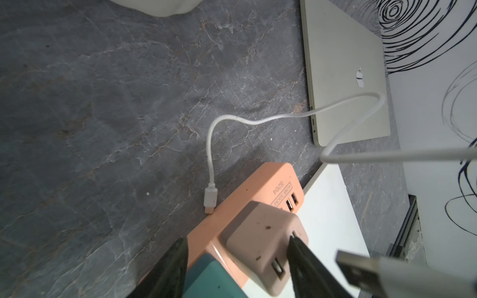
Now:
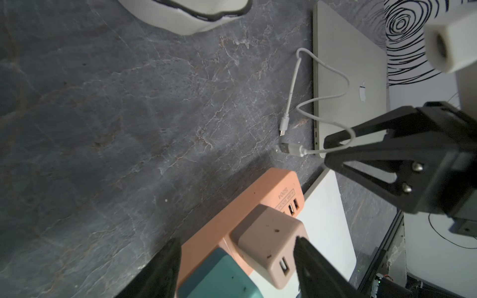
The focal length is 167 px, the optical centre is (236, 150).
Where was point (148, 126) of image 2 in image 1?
[124, 113]
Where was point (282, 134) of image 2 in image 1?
[276, 122]
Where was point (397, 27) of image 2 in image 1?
[390, 14]
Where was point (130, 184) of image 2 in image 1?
[105, 176]
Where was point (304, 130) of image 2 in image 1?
[300, 118]
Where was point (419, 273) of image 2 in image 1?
[442, 271]
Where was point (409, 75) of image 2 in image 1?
[407, 62]
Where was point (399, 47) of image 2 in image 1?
[394, 34]
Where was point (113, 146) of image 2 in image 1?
[83, 134]
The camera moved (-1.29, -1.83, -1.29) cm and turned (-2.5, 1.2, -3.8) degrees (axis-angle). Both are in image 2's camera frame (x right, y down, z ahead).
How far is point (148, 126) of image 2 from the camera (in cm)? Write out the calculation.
In image 1: (124, 113)
Lens distortion: small
With the camera's turn undone = (124, 113) rotated by (2.5, -1.2, 3.8) degrees = (121, 97)
Parallax in y = 97 - 126 = -29 px
Pixels from centre = 97 - 150 = -53 px
Depth = (focal length · move down - pixels from centre · move ahead) / parallax = (167 · (-1.83) - (-53) · (-1.29)) / (-29) = (-305.61 - 68.37) / (-29) = -373.98 / (-29) = 12.9 cm
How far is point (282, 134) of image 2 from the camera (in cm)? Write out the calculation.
In image 1: (276, 122)
Lens distortion: small
With the camera's turn undone = (276, 122) rotated by (2.5, -1.2, 3.8) degrees = (275, 117)
Parallax in y = 117 - 134 = -17 px
Pixels from centre = 117 - 150 = -33 px
Depth = (focal length · move down - pixels from centre · move ahead) / parallax = (167 · (-1.83) - (-33) · (-1.29)) / (-17) = (-305.61 - 42.57) / (-17) = -348.18 / (-17) = 20.5 cm
